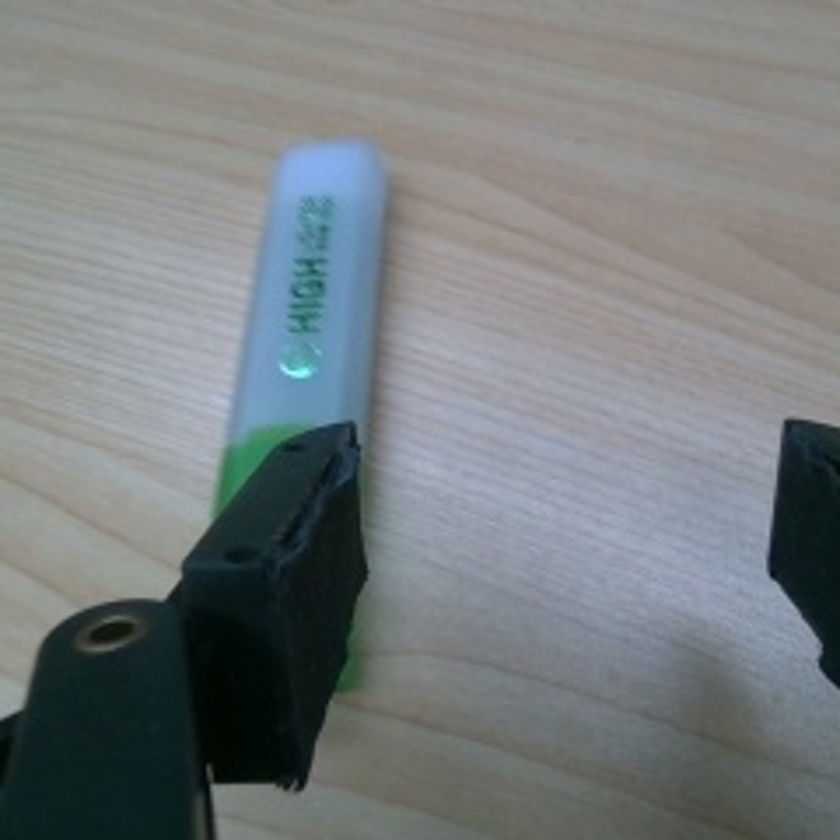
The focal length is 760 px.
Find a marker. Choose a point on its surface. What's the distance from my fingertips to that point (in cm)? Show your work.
Where the fingertips would meet: at (563, 463), depth ≈ 11.2 cm
Marker: at (313, 299), depth ≈ 14.7 cm
Ahead = object depth − fingertip depth = 14.7 − 11.2 = 3.5 cm
Right of the fingertips ≈ -4.5 cm
Down from the fingertips ≈ -3.0 cm
Total distance = √(ahead² + right² + down²) = √(3.5² + (-4.5)² + (-3.0)²) = 6.4 cm
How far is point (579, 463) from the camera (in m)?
0.141
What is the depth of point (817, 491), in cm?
8.6
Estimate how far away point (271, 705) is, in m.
0.068
